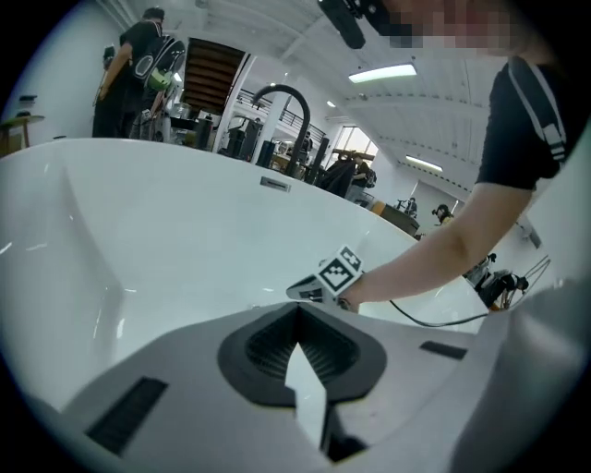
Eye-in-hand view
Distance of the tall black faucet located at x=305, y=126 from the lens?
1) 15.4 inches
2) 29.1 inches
1
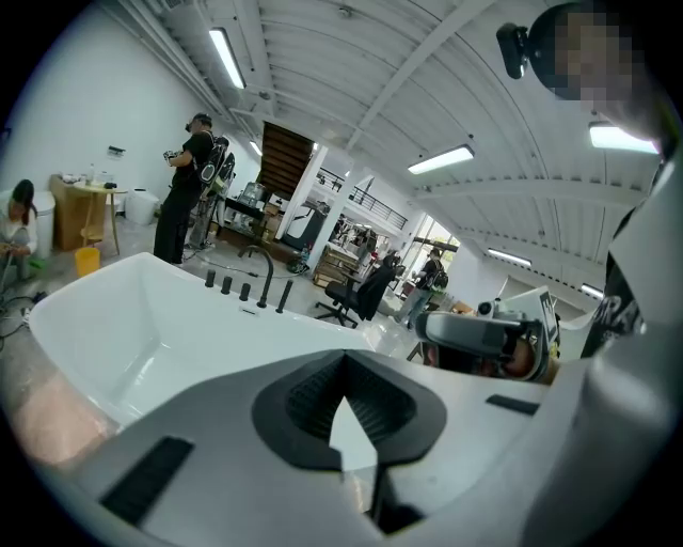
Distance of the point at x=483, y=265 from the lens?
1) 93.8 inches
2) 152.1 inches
2
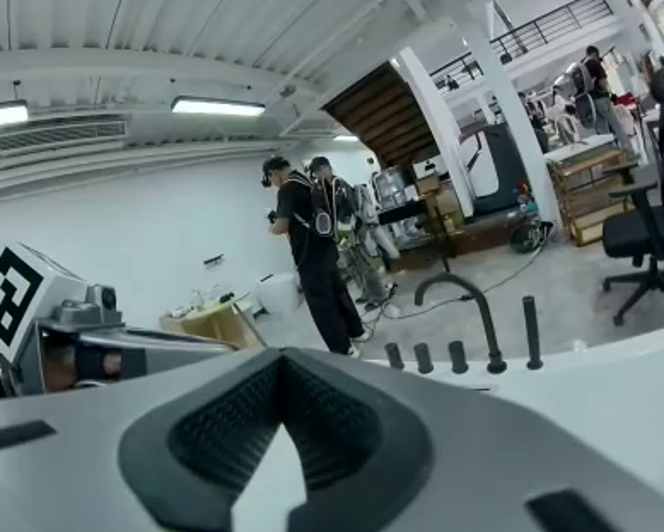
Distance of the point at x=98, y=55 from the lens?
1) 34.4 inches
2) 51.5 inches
1
